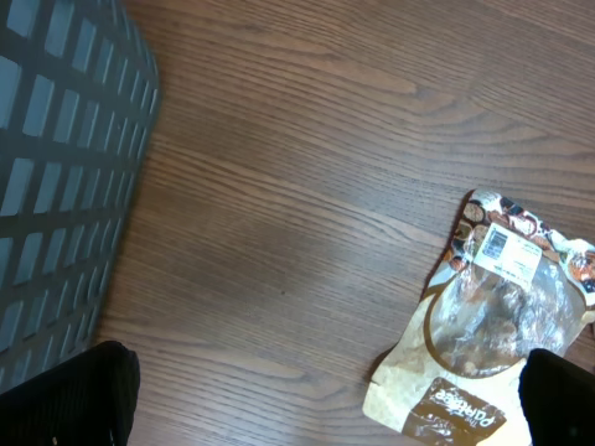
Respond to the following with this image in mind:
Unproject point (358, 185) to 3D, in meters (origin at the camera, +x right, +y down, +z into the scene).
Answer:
(0.056, -0.035, 0.365)

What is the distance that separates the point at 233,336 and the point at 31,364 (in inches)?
6.31

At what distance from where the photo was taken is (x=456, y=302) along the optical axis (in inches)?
13.75

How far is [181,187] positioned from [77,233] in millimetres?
114

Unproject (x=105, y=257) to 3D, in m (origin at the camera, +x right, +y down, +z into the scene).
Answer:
(-0.156, 0.028, 0.340)

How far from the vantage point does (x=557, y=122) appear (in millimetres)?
357

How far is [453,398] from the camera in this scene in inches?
13.18

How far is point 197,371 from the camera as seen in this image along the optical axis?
1.243 feet

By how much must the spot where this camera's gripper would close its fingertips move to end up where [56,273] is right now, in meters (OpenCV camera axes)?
(-0.154, -0.003, 0.162)

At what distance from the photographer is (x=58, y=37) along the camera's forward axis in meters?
0.190

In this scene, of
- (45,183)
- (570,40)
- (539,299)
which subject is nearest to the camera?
(45,183)

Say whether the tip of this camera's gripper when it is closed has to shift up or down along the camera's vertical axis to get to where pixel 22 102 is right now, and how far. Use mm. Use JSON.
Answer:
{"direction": "up", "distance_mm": 85}

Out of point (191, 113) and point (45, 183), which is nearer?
point (45, 183)

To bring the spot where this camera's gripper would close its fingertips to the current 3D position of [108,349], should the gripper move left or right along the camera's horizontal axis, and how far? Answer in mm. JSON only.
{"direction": "left", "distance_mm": 47}

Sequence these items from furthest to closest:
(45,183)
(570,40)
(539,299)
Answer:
(570,40), (539,299), (45,183)

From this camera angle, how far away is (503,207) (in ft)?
1.127

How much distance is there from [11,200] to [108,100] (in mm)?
95

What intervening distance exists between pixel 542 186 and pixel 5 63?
395 millimetres

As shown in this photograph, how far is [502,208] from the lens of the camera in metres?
0.343

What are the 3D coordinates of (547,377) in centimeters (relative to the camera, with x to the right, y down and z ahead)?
(5.4, 3.3, 8.2)

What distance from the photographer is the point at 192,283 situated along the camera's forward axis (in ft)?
1.229

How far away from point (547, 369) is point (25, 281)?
24.3cm

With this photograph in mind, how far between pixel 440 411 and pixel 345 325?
0.110 metres

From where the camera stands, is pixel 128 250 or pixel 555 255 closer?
pixel 555 255

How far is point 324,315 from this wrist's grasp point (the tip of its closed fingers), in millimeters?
283

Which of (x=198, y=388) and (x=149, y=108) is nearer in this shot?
(x=149, y=108)

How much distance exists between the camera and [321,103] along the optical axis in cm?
36.3
